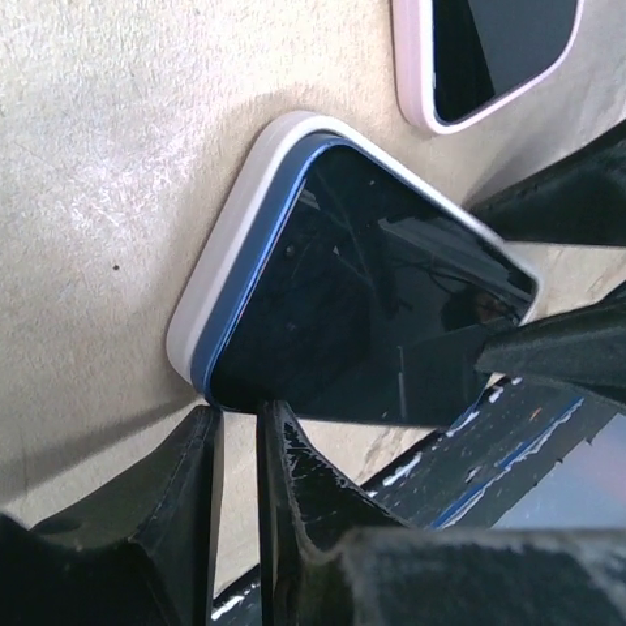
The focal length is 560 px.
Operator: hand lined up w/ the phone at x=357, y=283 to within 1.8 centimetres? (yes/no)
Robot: no
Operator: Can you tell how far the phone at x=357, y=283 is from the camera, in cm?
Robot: 15.3 centimetres
